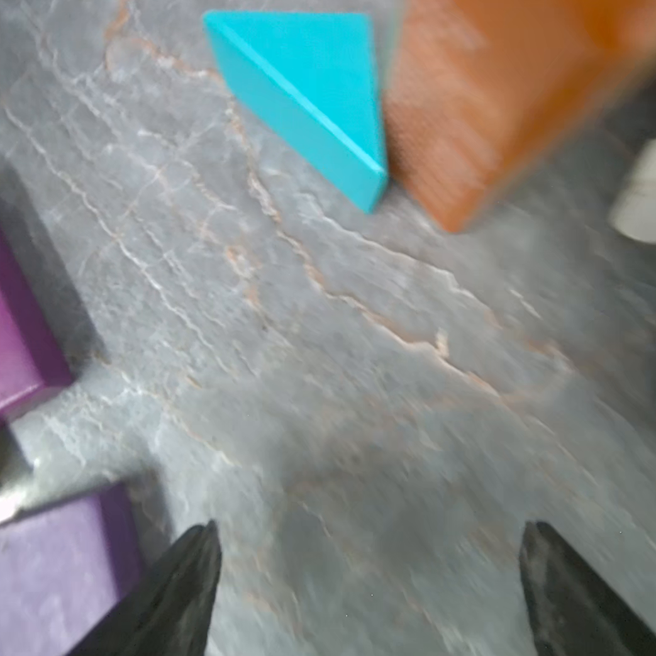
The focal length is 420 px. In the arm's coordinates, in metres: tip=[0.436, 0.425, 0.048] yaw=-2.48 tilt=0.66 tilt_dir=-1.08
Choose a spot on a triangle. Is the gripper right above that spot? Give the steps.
Triangle: at (302, 97)
Where the gripper would land: (359, 511)
Error right in the picture ~ -0.019 m
Error up in the picture ~ 0.097 m
Picture right, in the arm's axes = (cos(yaw), sin(yaw)) = (cos(-2.48), sin(-2.48)) = (-0.789, -0.614)
Picture up, in the arm's axes = (-sin(yaw), cos(yaw)) = (0.614, -0.789)
Move = error right * picture right + error up * picture up = -0.019 * (-0.789, -0.614) + 0.097 * (0.614, -0.789) = (0.075, -0.065) m
Target = tip + move = (0.436, 0.425) + (0.075, -0.065) = (0.511, 0.360) m
Distance to move = sqrt(0.075**2 + (-0.065)**2) = 0.099 m
Lined up (within 0.02 m)? 0.099 >= 0.02, so no
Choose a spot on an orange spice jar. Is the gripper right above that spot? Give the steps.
Orange spice jar: at (498, 72)
Where the gripper would land: (359, 511)
Error right in the picture ~ 0.015 m
Error up in the picture ~ 0.081 m
Picture right, in the arm's axes = (cos(yaw), sin(yaw)) = (cos(-2.48), sin(-2.48)) = (-0.789, -0.614)
Picture up, in the arm's axes = (-sin(yaw), cos(yaw)) = (0.614, -0.789)
Move = error right * picture right + error up * picture up = 0.015 * (-0.789, -0.614) + 0.081 * (0.614, -0.789) = (0.038, -0.073) m
Target = tip + move = (0.436, 0.425) + (0.038, -0.073) = (0.474, 0.352) m
Distance to move = sqrt(0.038**2 + (-0.073)**2) = 0.082 m
Lined up (within 0.02 m)? 0.082 >= 0.02, so no
